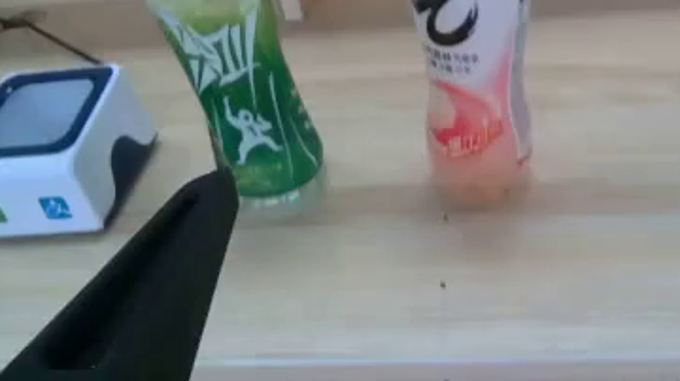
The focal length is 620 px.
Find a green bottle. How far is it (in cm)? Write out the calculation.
Position in the image: (225, 61)
Endpoints: (174, 53), (276, 24)
Span in pixels = sqrt((276 - 174)^2 + (53 - 24)^2) = 106 px
True span: about 5.7 cm
Depth = focal length * true span / span in pixels = 620 * 5.7 / 106 = 33.3 cm
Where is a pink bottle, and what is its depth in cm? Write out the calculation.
Position in the image: (471, 51)
Endpoints: (422, 38), (526, 38)
Span in pixels = 526 - 422 = 104 px
True span: about 5.4 cm
Depth = focal length * true span / span in pixels = 620 * 5.4 / 104 = 32.2 cm
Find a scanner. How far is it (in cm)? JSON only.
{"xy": [36, 151], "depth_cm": 39.1}
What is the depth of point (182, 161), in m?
0.472
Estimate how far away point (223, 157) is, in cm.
37.9
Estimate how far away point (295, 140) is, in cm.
38.0
